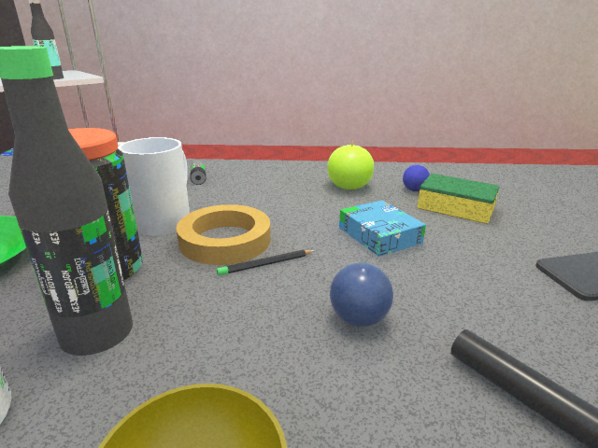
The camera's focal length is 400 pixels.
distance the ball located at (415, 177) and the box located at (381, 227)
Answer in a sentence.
It comes to 0.189 metres.
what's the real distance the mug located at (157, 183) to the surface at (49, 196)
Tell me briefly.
Close to 0.218 metres.
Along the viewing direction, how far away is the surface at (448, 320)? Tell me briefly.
0.378 metres.
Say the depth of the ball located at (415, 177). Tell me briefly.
0.637 metres.
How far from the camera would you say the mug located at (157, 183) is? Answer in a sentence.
It's about 0.488 metres away.
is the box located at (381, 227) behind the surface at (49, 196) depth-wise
yep
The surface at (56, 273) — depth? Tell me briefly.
Estimated at 0.296 metres.
